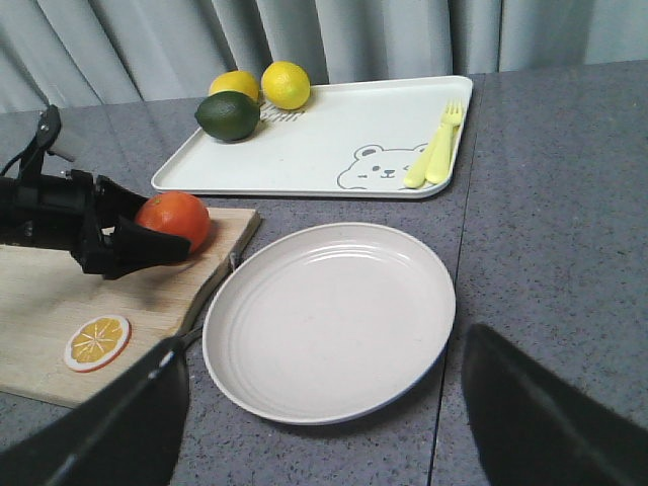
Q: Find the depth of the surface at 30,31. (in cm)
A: 86.5 centimetres
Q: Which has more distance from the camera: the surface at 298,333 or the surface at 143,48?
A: The surface at 143,48
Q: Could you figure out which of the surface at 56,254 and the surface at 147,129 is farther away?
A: The surface at 147,129
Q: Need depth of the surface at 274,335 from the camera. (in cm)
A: 40.3 centimetres
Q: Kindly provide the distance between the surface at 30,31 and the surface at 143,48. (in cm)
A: 20.4 centimetres
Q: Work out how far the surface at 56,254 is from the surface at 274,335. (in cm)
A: 29.4 centimetres
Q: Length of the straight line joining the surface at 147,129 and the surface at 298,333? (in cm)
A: 53.9 centimetres
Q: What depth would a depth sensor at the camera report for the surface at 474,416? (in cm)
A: 10.8 centimetres
